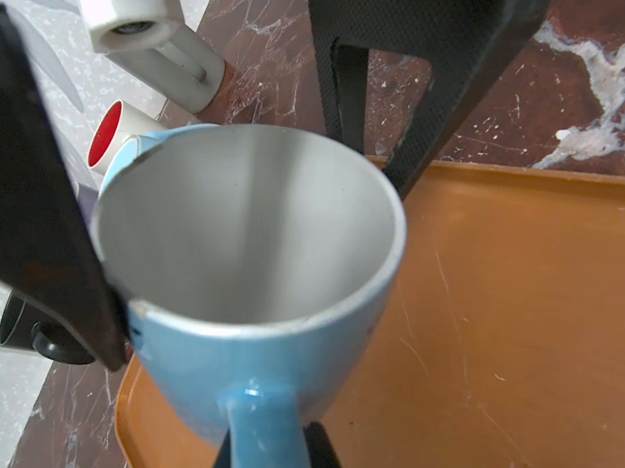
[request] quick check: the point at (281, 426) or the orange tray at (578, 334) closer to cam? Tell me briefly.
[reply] Should be the point at (281, 426).
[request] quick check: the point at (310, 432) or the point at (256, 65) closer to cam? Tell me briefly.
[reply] Should be the point at (310, 432).
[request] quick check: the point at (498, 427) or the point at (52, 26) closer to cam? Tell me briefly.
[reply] Should be the point at (498, 427).
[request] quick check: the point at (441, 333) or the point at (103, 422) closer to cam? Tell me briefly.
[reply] Should be the point at (441, 333).
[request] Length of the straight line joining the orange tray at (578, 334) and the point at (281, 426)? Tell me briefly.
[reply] Just about 13.6 cm.
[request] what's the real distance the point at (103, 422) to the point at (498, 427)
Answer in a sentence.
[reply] I'd say 37.5 cm.
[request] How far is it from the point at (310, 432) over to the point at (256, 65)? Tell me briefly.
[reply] 38.0 cm
